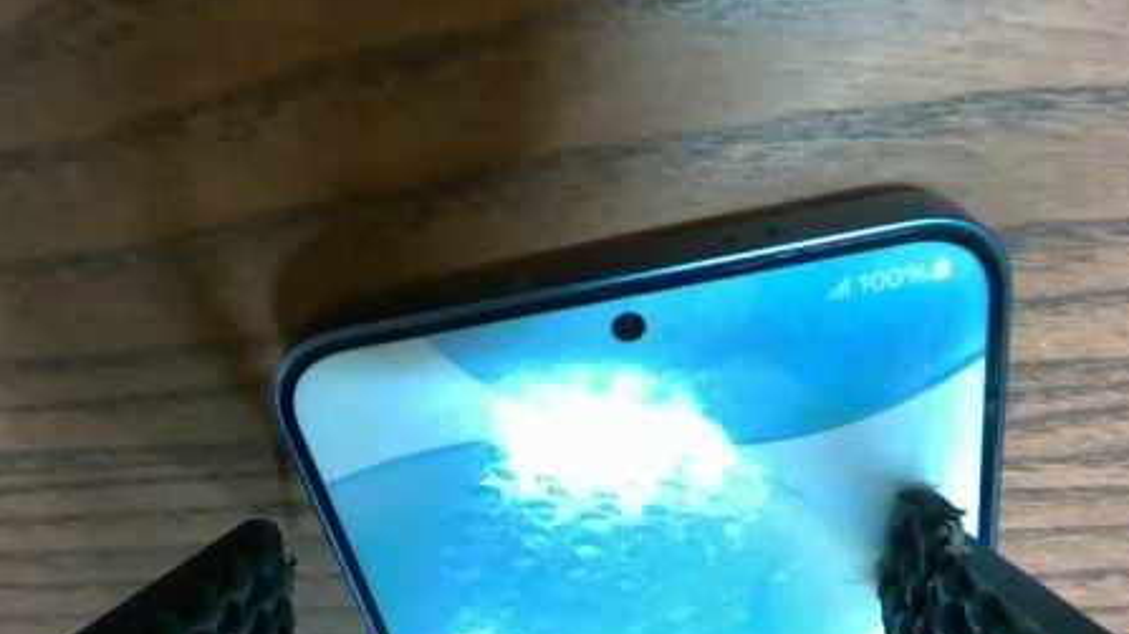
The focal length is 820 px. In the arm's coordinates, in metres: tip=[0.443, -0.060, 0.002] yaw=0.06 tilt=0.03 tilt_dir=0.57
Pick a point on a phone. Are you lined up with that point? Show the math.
Phone: at (607, 445)
Going straight down, the gripper lands at: (554, 547)
Error right in the picture ≈ 0.006 m
Error up in the picture ≈ 0.016 m
Picture right, in the arm's axes = (cos(yaw), sin(yaw)) = (cos(0.06), sin(0.06)) = (0.998, 0.060)
Picture up, in the arm's axes = (-sin(yaw), cos(yaw)) = (-0.060, 0.998)
Move = error right · picture right + error up · picture up = 0.006 · (0.998, 0.060) + 0.016 · (-0.060, 0.998) = (0.005, 0.016) m
Target = tip + move = (0.443, -0.060) + (0.005, 0.016) = (0.448, -0.044) m
Distance to move = √(0.005² + 0.016²) = 0.017 m
Lined up (within 0.02 m)? 0.017 < 0.02, so yes
